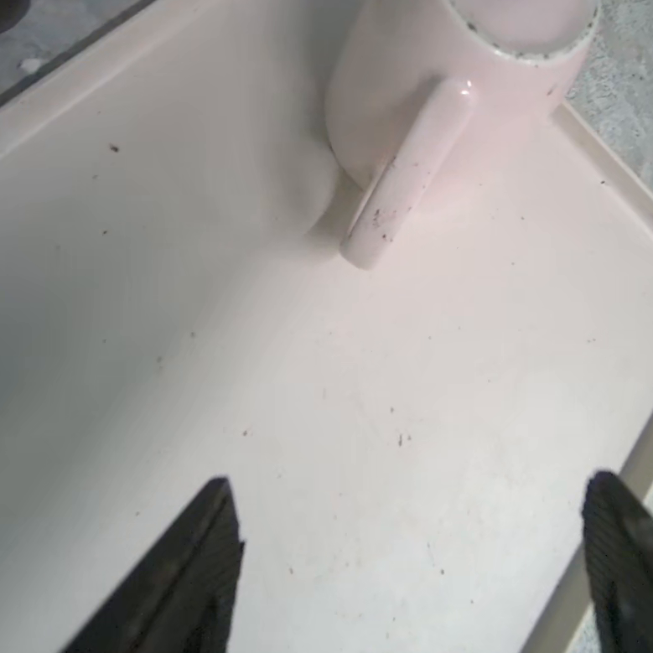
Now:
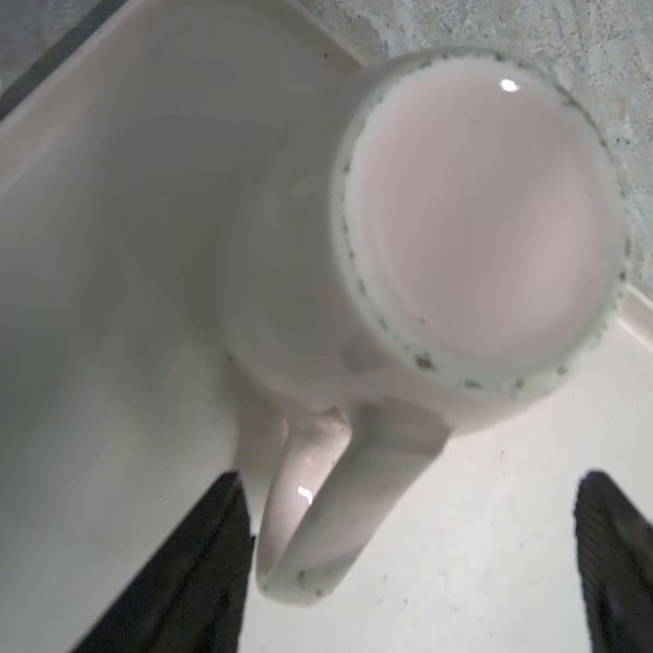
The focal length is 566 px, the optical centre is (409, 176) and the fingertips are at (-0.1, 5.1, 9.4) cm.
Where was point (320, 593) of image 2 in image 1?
[385, 237]
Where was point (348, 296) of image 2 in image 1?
out of view
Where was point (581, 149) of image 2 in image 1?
out of view
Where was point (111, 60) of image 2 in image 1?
out of view
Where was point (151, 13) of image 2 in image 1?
out of view
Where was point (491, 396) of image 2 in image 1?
[505, 57]
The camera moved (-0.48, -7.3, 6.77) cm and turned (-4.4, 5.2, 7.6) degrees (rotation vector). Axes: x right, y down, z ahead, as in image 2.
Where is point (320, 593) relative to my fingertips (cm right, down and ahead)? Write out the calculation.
In image 1: (385, 237)
Lens distortion: small
With the camera's turn undone = (385, 237) rotated by (4.4, -5.2, -7.6) degrees = (339, 200)
Parallax in y = 200 - 593 = -393 px
Pixels from centre = 200 - 176 = 24 px
Depth = (focal length * move down - pixels from centre * move ahead) / parallax = (566 * (-7.3) - 24 * 6.77) / (-393) = (-4131.8 - 162.48) / (-393) = -4294.28 / (-393) = 10.9 cm
Right of the camera: about -1.7 cm
Down from the camera: about 7.5 cm
Offset = (right, down, depth) - fingertips = (-1.7, 7.5, 10.9) - (-0.1, 5.1, 9.4) = (-1.6, 2.4, 1.5) cm
Is that point where the fingertips would close? no
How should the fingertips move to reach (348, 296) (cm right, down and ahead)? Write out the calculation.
In image 1: out of view, so can't triangulate
Depth: about 7.8 cm
Right of the camera: about -0.8 cm
Down from the camera: about 1.5 cm
Offset = (right, down, depth) - fingertips = (-0.8, 1.5, 7.8) - (-0.1, 5.1, 9.4) = (-0.7, -3.6, -1.6) cm
Is that point where the fingertips would close? no
